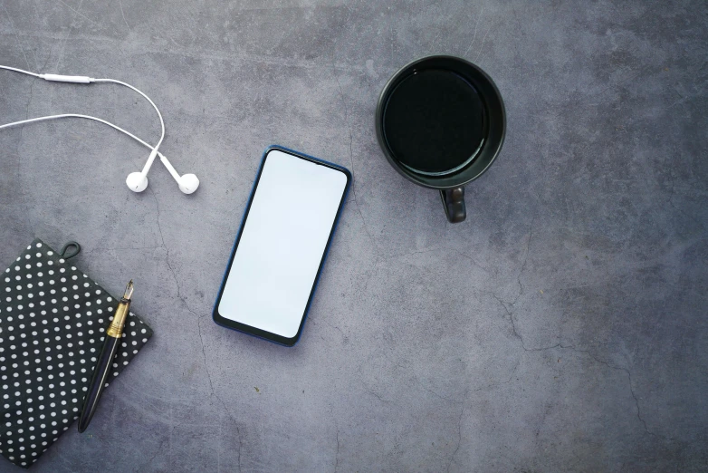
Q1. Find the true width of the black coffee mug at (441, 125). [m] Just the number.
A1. 0.098

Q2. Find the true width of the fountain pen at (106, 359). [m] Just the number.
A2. 0.011

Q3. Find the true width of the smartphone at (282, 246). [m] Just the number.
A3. 0.074

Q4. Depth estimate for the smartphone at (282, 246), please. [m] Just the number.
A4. 0.481

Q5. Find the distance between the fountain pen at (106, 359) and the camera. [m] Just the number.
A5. 0.479

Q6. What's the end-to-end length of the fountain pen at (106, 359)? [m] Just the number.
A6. 0.134

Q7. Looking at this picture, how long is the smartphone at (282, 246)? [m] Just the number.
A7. 0.157

